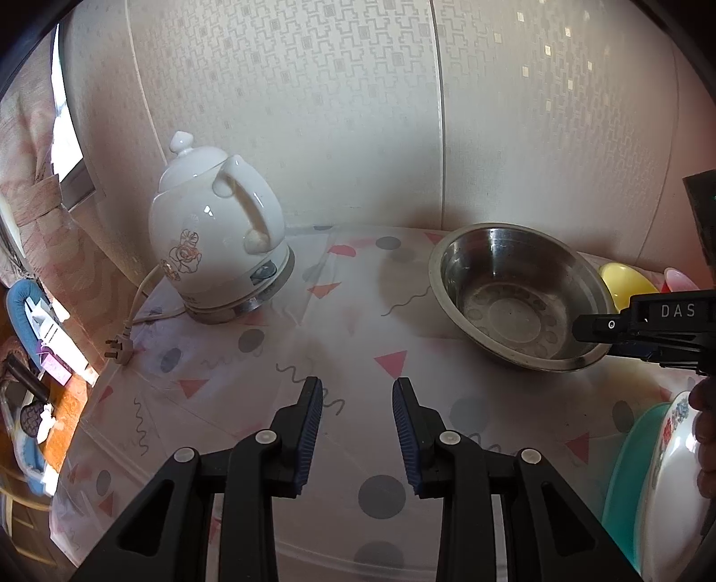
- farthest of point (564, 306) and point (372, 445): point (564, 306)
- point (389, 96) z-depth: 0.230 m
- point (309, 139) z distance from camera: 0.280 m
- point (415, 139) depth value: 0.266 m
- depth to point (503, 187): 0.285 m
